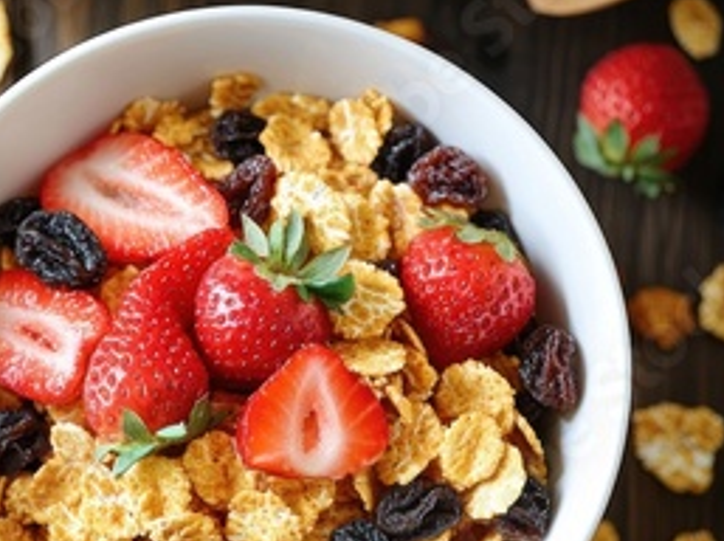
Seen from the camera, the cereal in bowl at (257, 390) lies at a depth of 0.547m.
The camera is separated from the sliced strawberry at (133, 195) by 0.570m.
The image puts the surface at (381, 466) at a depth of 0.551m.
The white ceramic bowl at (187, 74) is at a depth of 0.578m.
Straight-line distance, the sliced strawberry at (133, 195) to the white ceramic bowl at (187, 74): 0.030m.
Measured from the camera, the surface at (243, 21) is 0.562m away.
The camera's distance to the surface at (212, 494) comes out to 0.548m.
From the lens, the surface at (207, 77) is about 0.580m away.
